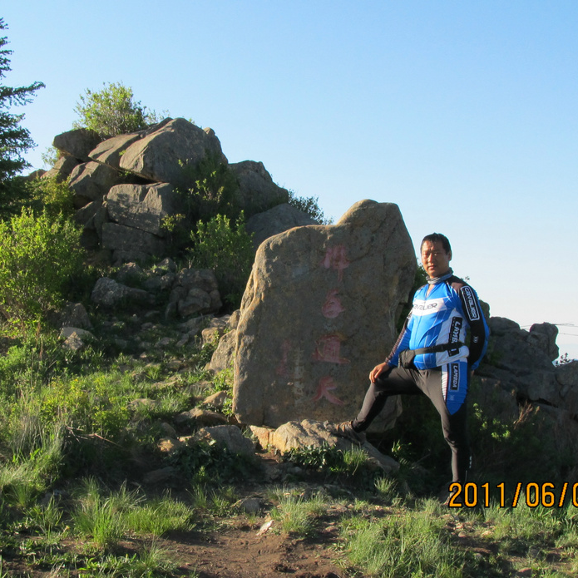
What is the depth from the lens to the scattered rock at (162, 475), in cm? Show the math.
Opposite edges: (142, 480), (177, 471)
Physical size parallel to the image plane ≈ 31.8 cm
Size in pixels = sqrt((177 - 142)^2 + (480 - 471)^2) = 36 px
Focal length ≈ 620 px
Distance = focal length * physical size / size in pixels = 620 * 31.8 / 36 = 547.7 cm
